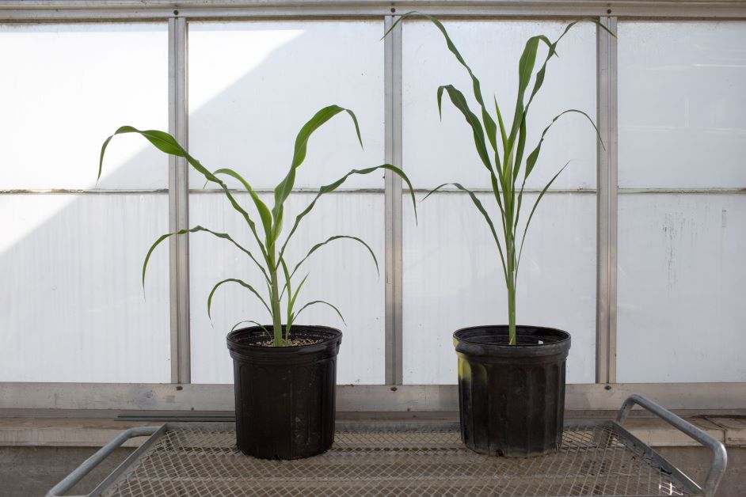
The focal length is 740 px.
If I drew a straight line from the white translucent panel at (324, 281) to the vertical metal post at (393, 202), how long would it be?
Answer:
10.0 inches or so.
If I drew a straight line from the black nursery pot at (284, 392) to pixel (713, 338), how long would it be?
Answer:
41.8 inches or so.
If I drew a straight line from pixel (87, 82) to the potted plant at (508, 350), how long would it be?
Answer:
46.4 inches or so.
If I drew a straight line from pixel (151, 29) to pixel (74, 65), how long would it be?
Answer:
8.0 inches or so.
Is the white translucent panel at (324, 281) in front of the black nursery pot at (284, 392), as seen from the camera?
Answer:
No.
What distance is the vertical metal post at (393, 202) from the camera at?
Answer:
Around 70.3 inches.
